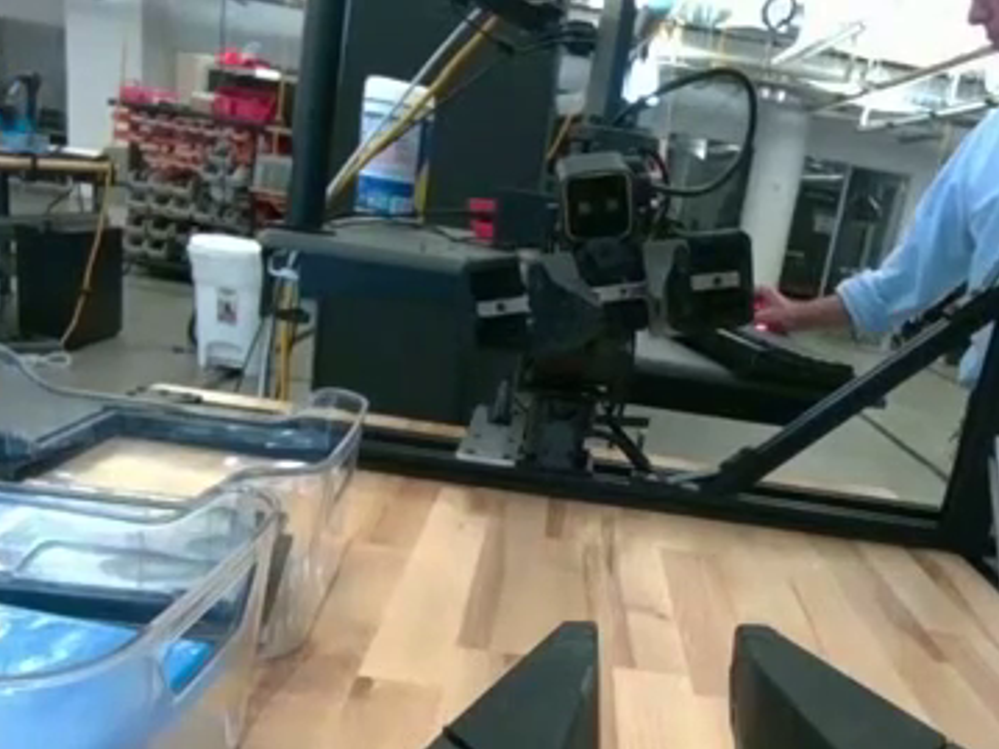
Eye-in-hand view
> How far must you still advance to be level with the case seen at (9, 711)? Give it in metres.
0.131 metres
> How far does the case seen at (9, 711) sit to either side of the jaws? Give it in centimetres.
left by 18.2 centimetres
